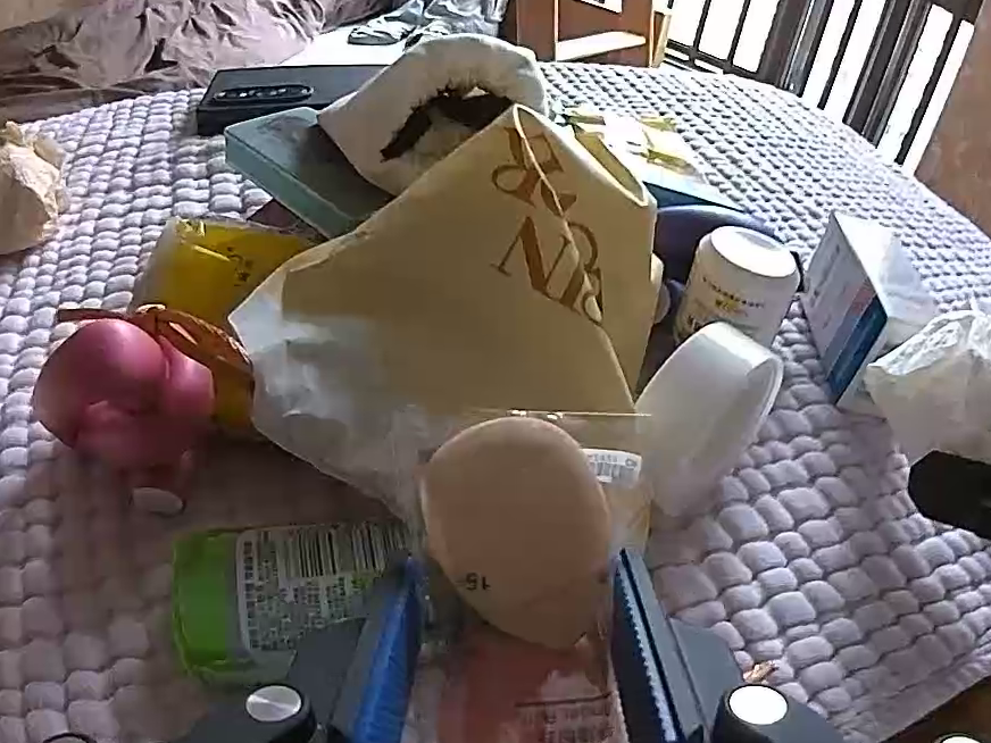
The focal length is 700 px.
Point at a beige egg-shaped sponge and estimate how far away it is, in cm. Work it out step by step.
Location: (513, 501)
Endpoints: (499, 418), (538, 644)
Apparent size = sqrt((538 - 499)**2 + (644 - 418)**2) = 229 px
Actual size ~ 3.6 cm
Depth = focal length * actual size / apparent size = 700 * 3.6 / 229 = 11.0 cm
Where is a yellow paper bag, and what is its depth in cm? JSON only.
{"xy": [506, 281], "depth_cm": 14.5}
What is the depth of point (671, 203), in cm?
22.6
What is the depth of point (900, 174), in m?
0.40
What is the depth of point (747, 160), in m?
0.36
